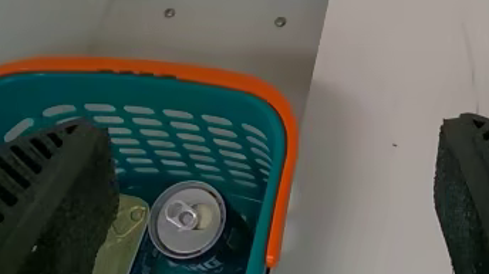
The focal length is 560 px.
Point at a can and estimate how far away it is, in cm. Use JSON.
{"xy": [196, 232], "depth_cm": 37.6}
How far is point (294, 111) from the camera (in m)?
0.59
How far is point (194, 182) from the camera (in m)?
0.39
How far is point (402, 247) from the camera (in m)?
0.37
